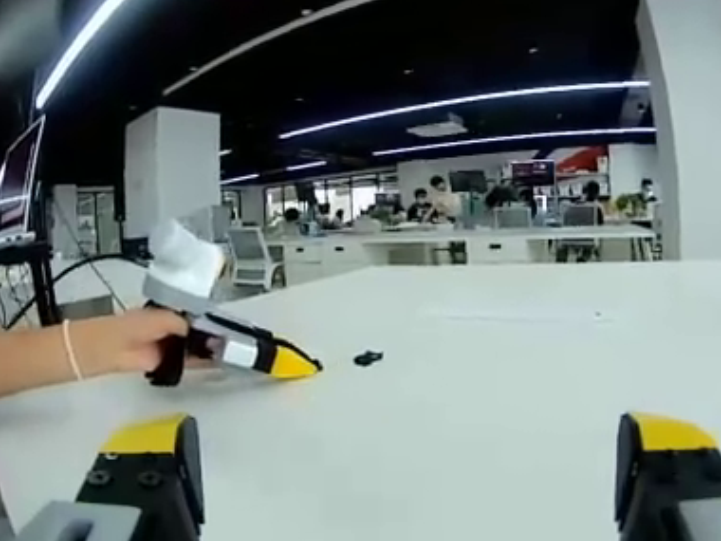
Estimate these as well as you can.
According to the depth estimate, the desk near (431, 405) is 0.32 m from the camera.
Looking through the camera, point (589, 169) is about 4.35 m away.
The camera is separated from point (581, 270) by 0.88 m.
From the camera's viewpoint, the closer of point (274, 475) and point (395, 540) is point (395, 540).
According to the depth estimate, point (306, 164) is 4.98 m from the camera.
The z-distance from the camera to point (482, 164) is 4.67 m.
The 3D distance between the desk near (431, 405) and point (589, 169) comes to 5.10 m.
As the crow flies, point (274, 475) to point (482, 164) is 4.92 m.
